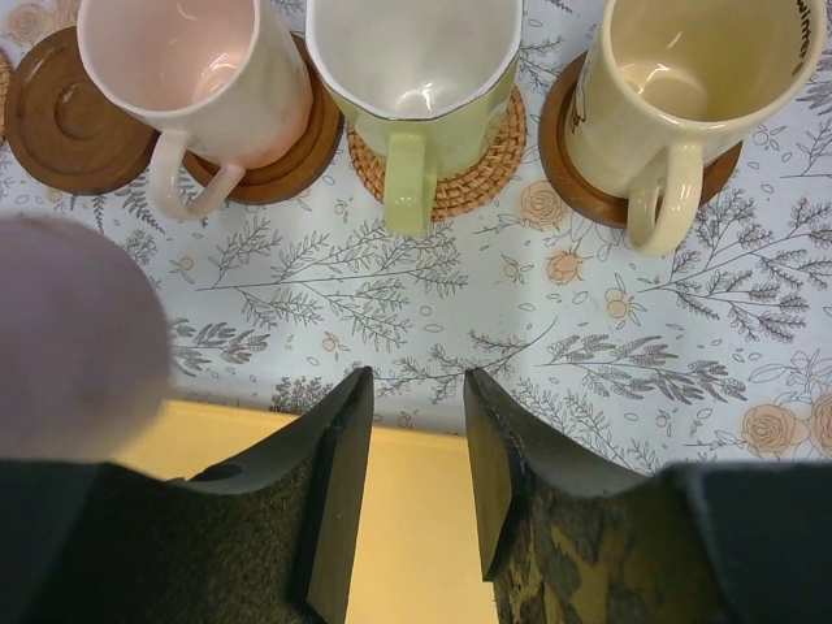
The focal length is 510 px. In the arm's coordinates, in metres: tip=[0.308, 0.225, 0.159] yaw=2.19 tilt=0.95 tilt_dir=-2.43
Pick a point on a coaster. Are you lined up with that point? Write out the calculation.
Coaster: at (469, 189)
Going straight down, the gripper lands at: (455, 368)
Offset right in the image ≈ 0.010 m
Offset up in the image ≈ 0.105 m
Image right, in the arm's axes = (cos(yaw), sin(yaw)) = (cos(2.19), sin(2.19)) = (-0.580, 0.814)
Image up, in the arm's axes = (-sin(yaw), cos(yaw)) = (-0.814, -0.580)
Move = offset right × image right + offset up × image up = 0.010 × (-0.580, 0.814) + 0.105 × (-0.814, -0.580) = (-0.091, -0.053) m
Goal = tip + move = (0.308, 0.225) + (-0.091, -0.053) = (0.217, 0.172) m
Length of the move = √((-0.091)² + (-0.053)²) = 0.105 m
Lined up (within 0.02 m)? 0.105 ≥ 0.02, so no
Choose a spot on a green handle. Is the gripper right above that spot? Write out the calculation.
Green handle: at (411, 163)
Going straight down, the gripper lands at: (455, 368)
Offset right in the image ≈ -0.009 m
Offset up in the image ≈ 0.082 m
Image right, in the arm's axes = (cos(yaw), sin(yaw)) = (cos(2.19), sin(2.19)) = (-0.580, 0.814)
Image up, in the arm's axes = (-sin(yaw), cos(yaw)) = (-0.814, -0.580)
Move = offset right × image right + offset up × image up = -0.009 × (-0.580, 0.814) + 0.082 × (-0.814, -0.580) = (-0.062, -0.055) m
Goal = tip + move = (0.308, 0.225) + (-0.062, -0.055) = (0.246, 0.170) m
Length of the move = √((-0.062)² + (-0.055)²) = 0.083 m
Lined up (within 0.02 m)? 0.083 ≥ 0.02, so no
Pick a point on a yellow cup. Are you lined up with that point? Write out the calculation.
Yellow cup: at (417, 72)
Going straight down, the gripper lands at: (455, 368)
Offset right in the image ≈ -0.017 m
Offset up in the image ≈ 0.166 m
Image right, in the arm's axes = (cos(yaw), sin(yaw)) = (cos(2.19), sin(2.19)) = (-0.580, 0.814)
Image up, in the arm's axes = (-sin(yaw), cos(yaw)) = (-0.814, -0.580)
Move = offset right × image right + offset up × image up = -0.017 × (-0.580, 0.814) + 0.166 × (-0.814, -0.580) = (-0.125, -0.110) m
Goal = tip + move = (0.308, 0.225) + (-0.125, -0.110) = (0.183, 0.115) m
Length of the move = √((-0.125)² + (-0.110)²) = 0.167 m
Lined up (within 0.02 m)? 0.167 ≥ 0.02, so no
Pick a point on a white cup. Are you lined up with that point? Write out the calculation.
White cup: at (209, 70)
Going straight down, the gripper lands at: (455, 368)
Offset right in the image ≈ -0.147 m
Offset up in the image ≈ 0.182 m
Image right, in the arm's axes = (cos(yaw), sin(yaw)) = (cos(2.19), sin(2.19)) = (-0.580, 0.814)
Image up, in the arm's axes = (-sin(yaw), cos(yaw)) = (-0.814, -0.580)
Move = offset right × image right + offset up × image up = -0.147 × (-0.580, 0.814) + 0.182 × (-0.814, -0.580) = (-0.063, -0.225) m
Goal = tip + move = (0.308, 0.225) + (-0.063, -0.225) = (0.245, 0.000) m
Length of the move = √((-0.063)² + (-0.225)²) = 0.234 m
Lined up (within 0.02 m)? 0.234 ≥ 0.02, so no
